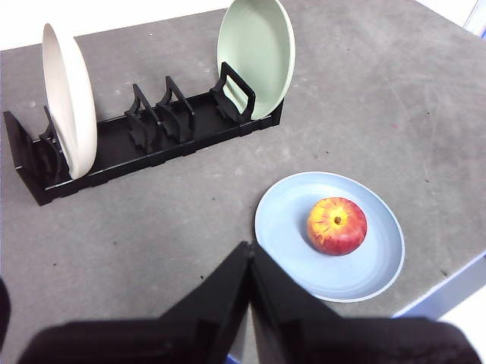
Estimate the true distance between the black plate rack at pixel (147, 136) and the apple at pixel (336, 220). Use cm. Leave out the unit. 31.3
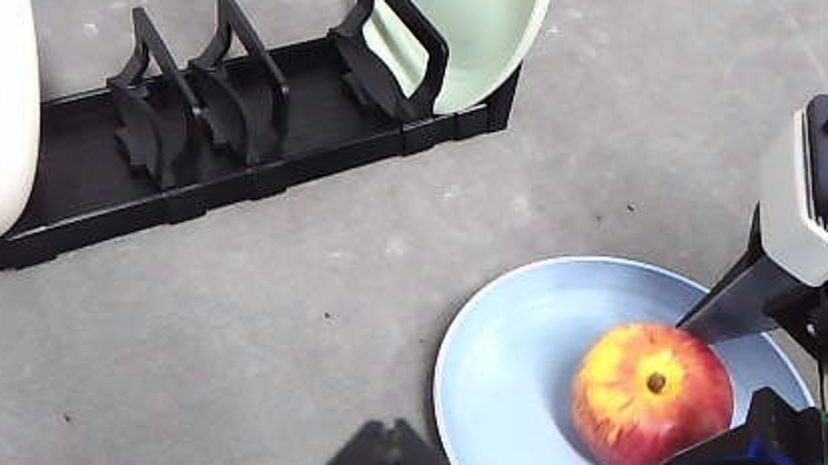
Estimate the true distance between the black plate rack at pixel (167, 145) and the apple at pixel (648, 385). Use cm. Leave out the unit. 31.4
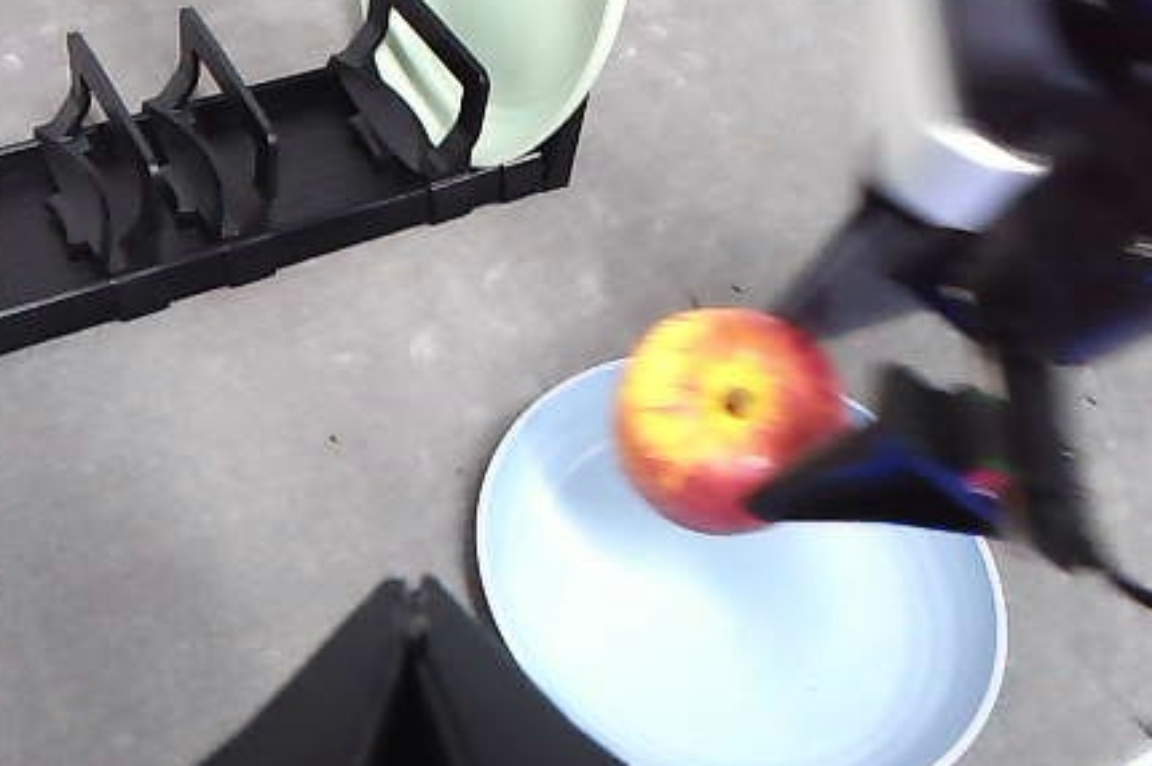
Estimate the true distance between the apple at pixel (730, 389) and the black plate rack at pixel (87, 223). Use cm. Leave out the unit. 31.6
